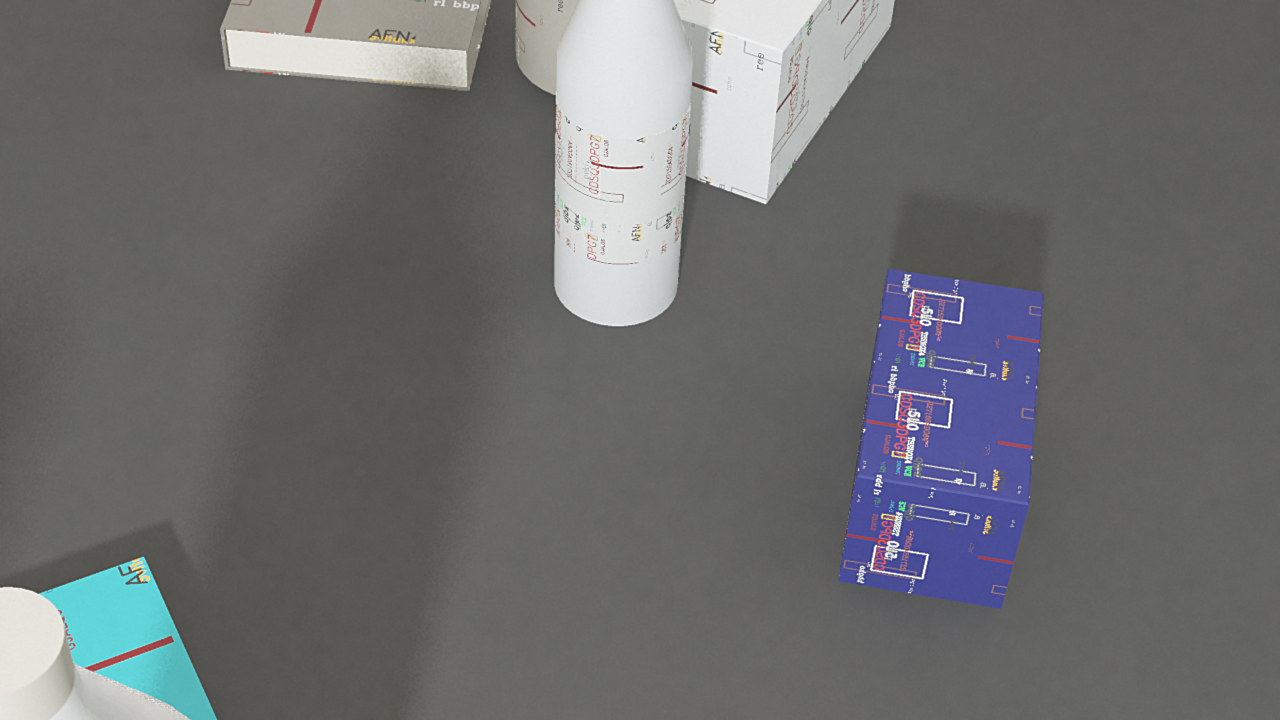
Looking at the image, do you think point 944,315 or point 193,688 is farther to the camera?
point 944,315

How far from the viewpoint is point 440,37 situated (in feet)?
3.540

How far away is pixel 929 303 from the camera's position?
89.2cm

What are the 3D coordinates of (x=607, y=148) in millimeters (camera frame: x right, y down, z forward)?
(-14, -93, 895)

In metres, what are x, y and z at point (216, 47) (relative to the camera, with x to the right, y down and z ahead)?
(-0.230, -0.170, 1.110)

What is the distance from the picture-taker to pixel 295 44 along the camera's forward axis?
108.3 centimetres

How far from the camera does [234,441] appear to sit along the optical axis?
91.3cm

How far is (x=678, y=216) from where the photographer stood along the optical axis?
0.947 metres

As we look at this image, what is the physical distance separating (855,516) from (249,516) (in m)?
0.261

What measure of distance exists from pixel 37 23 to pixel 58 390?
28.1cm

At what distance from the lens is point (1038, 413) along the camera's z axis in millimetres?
943

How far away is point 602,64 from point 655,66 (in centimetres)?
2.3

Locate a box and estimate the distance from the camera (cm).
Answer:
(945, 440), 83.6 cm

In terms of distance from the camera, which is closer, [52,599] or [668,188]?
[52,599]

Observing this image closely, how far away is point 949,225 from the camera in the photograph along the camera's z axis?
1.032 m

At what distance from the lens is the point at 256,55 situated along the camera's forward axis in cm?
109.1

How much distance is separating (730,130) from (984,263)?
142 millimetres
